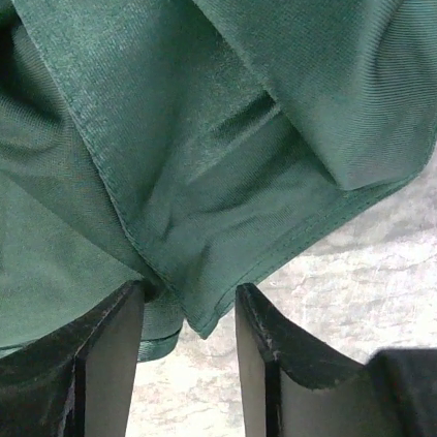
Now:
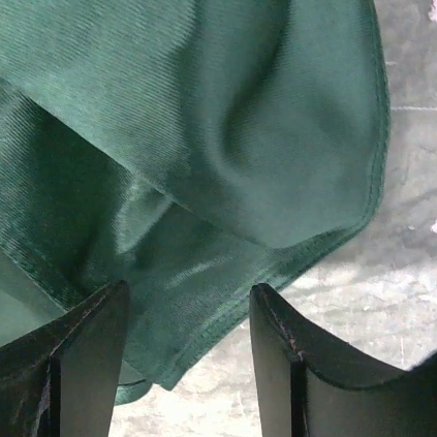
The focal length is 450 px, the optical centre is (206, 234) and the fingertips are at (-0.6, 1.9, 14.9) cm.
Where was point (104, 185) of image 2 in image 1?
[187, 106]
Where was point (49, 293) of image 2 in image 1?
[124, 221]
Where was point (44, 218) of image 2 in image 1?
[139, 130]
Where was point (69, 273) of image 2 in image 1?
[142, 200]
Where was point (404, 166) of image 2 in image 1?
out of view
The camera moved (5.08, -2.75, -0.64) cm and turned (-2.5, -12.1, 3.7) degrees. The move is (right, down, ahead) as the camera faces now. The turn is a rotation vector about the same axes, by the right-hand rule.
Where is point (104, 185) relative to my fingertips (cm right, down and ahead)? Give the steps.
Same point in image 1: (187, 106)
Lens distortion: small
With the camera's turn undone = (187, 106) rotated by (2.5, 12.1, -3.7) degrees = (274, 81)
Disparity in x = 274 − 104 = 170 px
Pixels from centre = 274 − 206 = 68 px
Depth = (focal length × move right − pixels from centre × move ahead) / disparity = (450 × 5.08 − 68 × (-0.64)) / 170 = (2286 − (-43.52)) / 170 = 2329.52 / 170 = 13.7 cm
Right of the camera = (x − centre x) × depth / focal length = (104 − 206) × 13.7 / 450 = -3.1 cm
Down from the camera = (y − centre y) × depth / focal length = (185 − 234) × 13.7 / 450 = -1.5 cm
From the fingertips = (right, down, depth) − fingertips = (-3.1, -1.5, 13.7) − (-0.6, 1.9, 14.9) = (-2.5, -3.4, -1.2) cm
Would closing now pinch that exact spot? no
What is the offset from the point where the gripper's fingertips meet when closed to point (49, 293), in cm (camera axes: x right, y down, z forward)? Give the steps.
Same point in image 1: (124, 221)
Lens distortion: small
With the camera's turn undone = (124, 221) rotated by (2.5, 12.1, -3.7) degrees = (219, 204)
Disparity in x = 219 − 49 = 170 px
Pixels from centre = 219 − 206 = 13 px
Depth = (focal length × move right − pixels from centre × move ahead) / disparity = (450 × 5.08 − 13 × (-0.64)) / 170 = (2286 − (-8.32)) / 170 = 2294.32 / 170 = 13.5 cm
Right of the camera = (x − centre x) × depth / focal length = (49 − 206) × 13.5 / 450 = -4.7 cm
Down from the camera = (y − centre y) × depth / focal length = (293 − 234) × 13.5 / 450 = 1.8 cm
From the fingertips = (right, down, depth) − fingertips = (-4.7, 1.8, 13.5) − (-0.6, 1.9, 14.9) = (-4.1, -0.1, -1.4) cm
Would closing now pinch that exact spot? maybe
